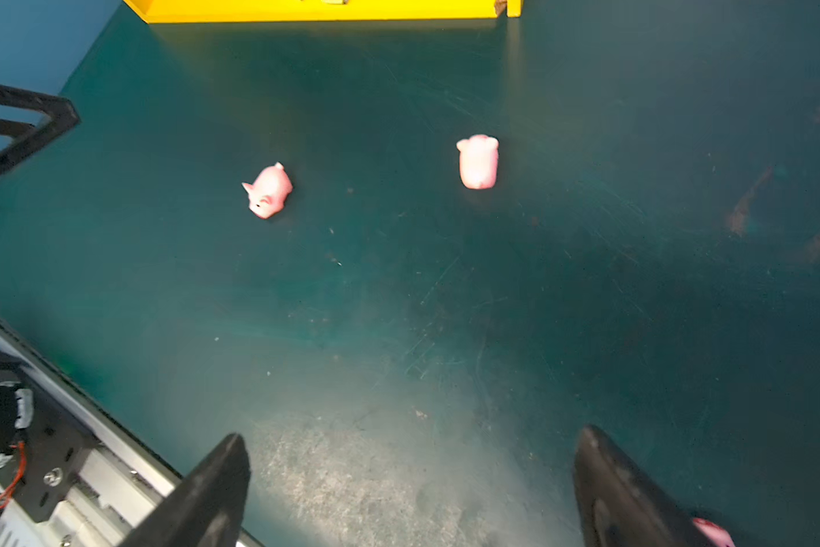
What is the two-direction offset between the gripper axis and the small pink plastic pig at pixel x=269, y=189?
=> 11.8cm left and 4.1cm down
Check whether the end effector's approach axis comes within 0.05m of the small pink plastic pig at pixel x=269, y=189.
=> no
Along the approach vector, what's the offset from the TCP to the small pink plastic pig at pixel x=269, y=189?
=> 27.7cm
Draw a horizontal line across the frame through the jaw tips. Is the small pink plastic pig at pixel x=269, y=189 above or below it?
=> above
